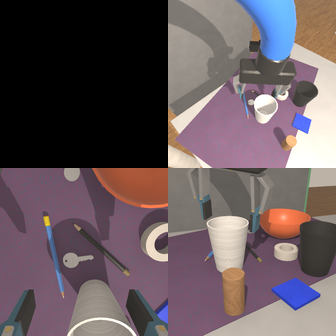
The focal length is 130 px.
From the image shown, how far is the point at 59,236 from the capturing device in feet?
0.683

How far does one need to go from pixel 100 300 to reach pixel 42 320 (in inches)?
6.38

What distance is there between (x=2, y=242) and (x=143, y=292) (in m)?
0.259

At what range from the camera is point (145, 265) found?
0.223m

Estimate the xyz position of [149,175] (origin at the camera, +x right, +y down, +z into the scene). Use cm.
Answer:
(8.5, -10.1, 17.9)

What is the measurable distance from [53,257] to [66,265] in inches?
1.01

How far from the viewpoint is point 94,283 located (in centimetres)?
21.7

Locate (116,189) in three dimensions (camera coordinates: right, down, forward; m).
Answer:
(0.040, -0.076, 0.163)

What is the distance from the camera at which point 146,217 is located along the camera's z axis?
20.0cm

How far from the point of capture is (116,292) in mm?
239

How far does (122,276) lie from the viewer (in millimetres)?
230

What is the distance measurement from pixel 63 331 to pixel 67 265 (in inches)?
5.92

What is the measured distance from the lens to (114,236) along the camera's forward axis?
8.19 inches

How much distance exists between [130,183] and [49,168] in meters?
0.113

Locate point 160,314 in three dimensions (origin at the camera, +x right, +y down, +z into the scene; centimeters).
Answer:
(13.6, 11.2, 24.5)

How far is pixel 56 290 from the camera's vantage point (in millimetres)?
238

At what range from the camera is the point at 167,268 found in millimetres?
225
